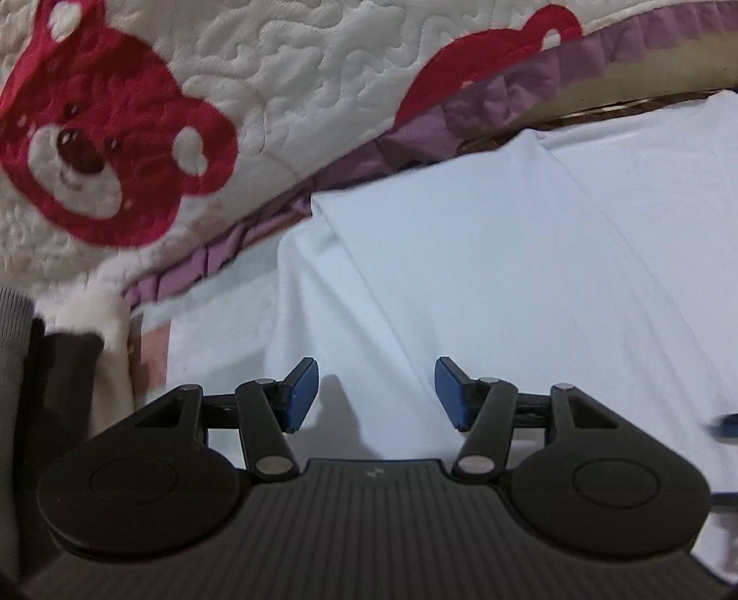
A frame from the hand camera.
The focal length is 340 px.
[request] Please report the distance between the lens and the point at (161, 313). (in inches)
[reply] 9.6 in, roughly.
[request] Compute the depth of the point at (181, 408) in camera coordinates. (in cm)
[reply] That's 8.4 cm.
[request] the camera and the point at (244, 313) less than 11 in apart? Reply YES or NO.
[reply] YES
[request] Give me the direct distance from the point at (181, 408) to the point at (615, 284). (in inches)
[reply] Around 7.3 in, point to point.
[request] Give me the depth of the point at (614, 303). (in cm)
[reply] Approximately 13.4 cm.
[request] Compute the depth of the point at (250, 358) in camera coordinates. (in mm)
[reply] Depth: 189 mm.
